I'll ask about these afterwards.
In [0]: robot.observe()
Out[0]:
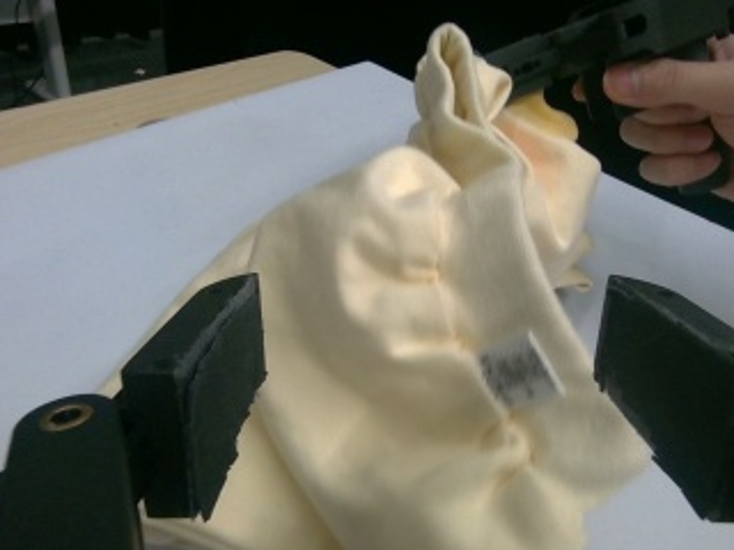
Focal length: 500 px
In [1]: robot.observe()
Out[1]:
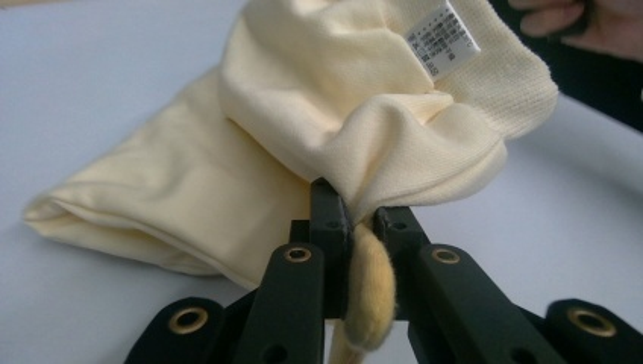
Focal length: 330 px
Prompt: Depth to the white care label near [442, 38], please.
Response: Approx. 13.0 centimeters

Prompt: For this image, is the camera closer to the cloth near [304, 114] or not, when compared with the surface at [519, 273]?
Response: Yep

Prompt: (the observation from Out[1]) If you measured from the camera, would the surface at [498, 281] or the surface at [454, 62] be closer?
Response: The surface at [454, 62]

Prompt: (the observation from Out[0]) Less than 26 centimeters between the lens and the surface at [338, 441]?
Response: Yep

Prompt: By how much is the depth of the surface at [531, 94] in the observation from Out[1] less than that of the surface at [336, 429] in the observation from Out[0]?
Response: 4.4 centimeters

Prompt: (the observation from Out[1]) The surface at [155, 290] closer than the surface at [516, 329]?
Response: Nope

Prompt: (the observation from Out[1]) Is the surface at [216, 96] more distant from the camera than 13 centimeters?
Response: Yep

